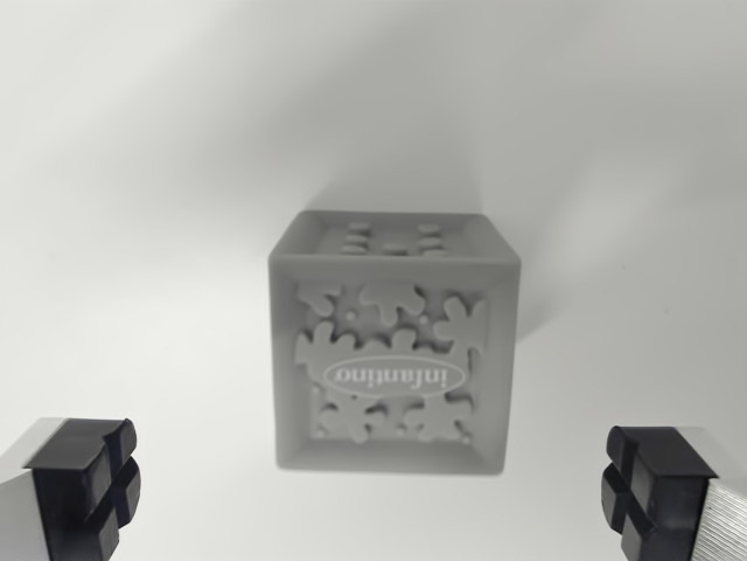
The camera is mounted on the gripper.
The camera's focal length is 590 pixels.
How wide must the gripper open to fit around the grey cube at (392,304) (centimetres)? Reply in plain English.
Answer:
Side to side, the width of the grey cube at (392,304) is about 5.5 cm.
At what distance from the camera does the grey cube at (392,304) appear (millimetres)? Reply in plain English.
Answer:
Along the camera's viewing axis, the grey cube at (392,304) is 132 mm out.
